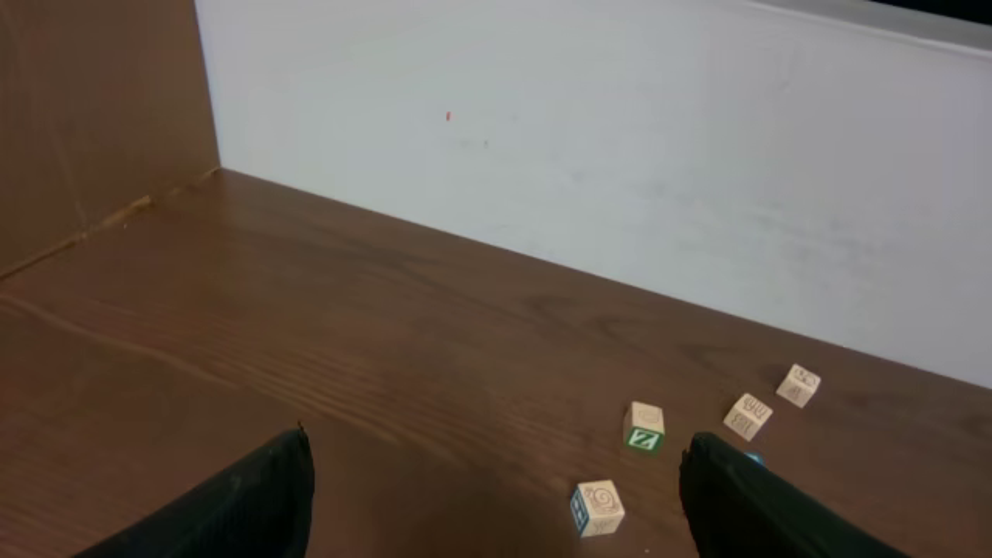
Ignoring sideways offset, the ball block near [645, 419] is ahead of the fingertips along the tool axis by 29.2cm.
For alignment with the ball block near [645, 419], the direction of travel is right.
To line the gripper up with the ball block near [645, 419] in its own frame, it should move 13.4cm to the right and 25.0cm down.
